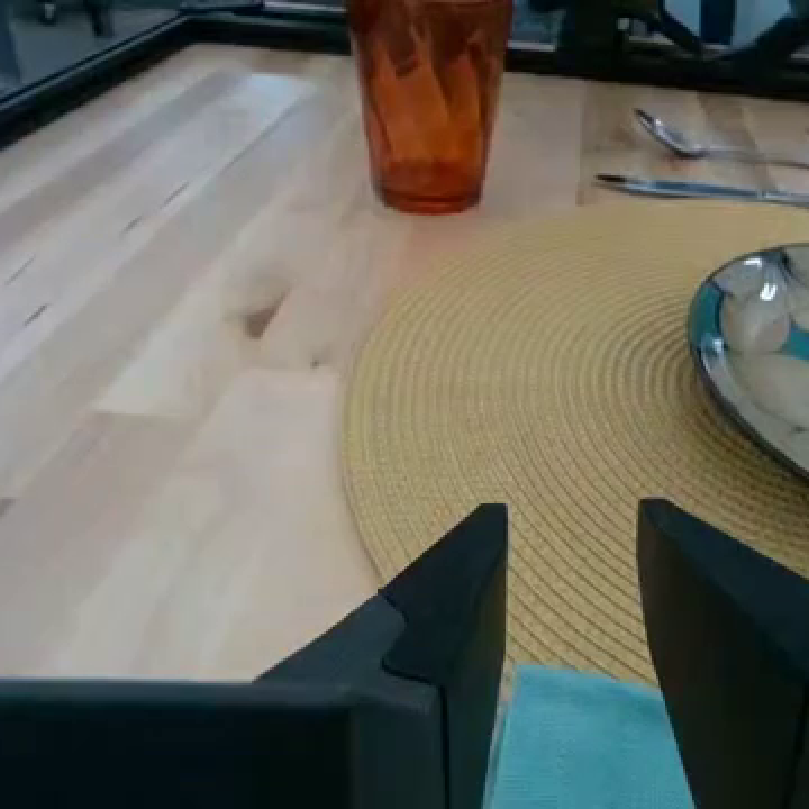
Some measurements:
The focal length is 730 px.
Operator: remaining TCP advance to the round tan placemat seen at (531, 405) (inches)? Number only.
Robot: 6.8
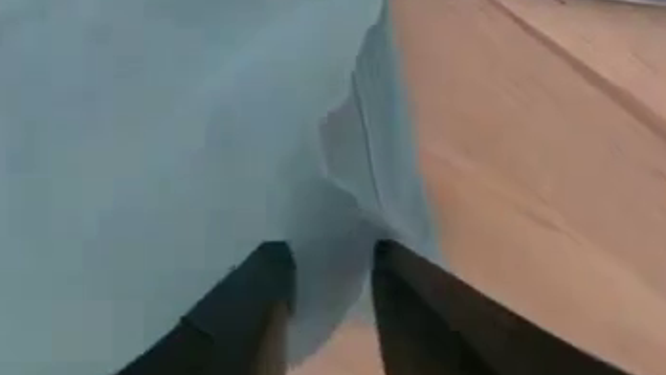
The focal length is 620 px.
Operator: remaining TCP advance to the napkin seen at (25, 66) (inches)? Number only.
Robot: 3.7
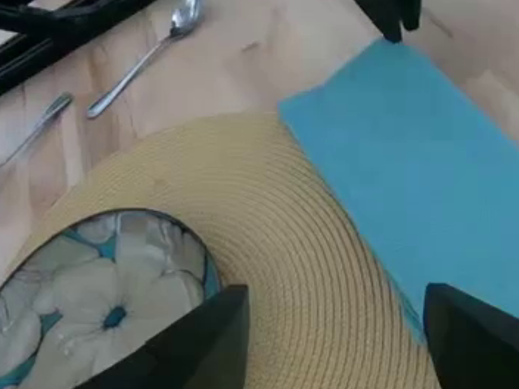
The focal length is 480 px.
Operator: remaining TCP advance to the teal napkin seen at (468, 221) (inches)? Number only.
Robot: 6.4
